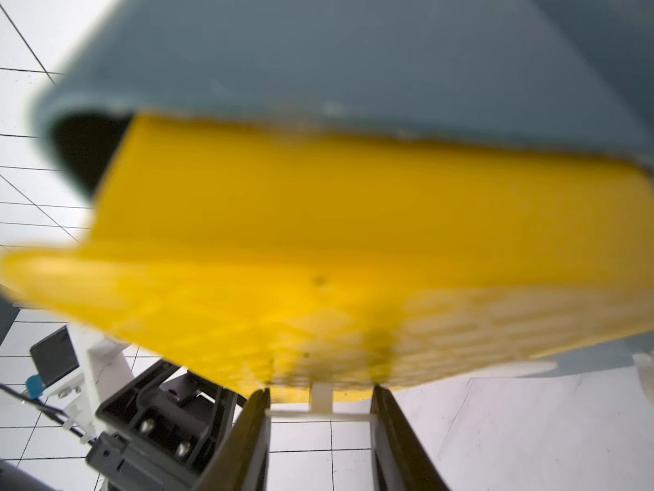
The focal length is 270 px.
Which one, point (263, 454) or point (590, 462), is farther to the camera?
point (590, 462)

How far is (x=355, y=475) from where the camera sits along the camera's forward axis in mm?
631

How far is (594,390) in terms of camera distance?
186 millimetres

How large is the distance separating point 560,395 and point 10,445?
1.002 metres

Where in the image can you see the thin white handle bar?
(316,416)

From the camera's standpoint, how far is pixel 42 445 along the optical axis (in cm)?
60.2

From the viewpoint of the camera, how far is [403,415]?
78 mm

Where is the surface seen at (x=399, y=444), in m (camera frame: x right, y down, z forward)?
(0.018, 0.046, 0.068)

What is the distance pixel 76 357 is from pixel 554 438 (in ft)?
1.156

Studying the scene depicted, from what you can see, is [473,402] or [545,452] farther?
[473,402]

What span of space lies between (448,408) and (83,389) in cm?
38.4

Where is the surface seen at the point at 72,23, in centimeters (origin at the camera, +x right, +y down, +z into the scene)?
(-22.8, -18.5, 24.2)

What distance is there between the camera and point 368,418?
0.095 metres

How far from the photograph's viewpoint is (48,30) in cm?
24.6

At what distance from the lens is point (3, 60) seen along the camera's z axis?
0.872ft

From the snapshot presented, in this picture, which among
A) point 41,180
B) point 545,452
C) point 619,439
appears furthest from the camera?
point 41,180

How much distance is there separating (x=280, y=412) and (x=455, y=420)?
34.7 centimetres

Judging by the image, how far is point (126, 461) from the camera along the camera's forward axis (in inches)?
5.60
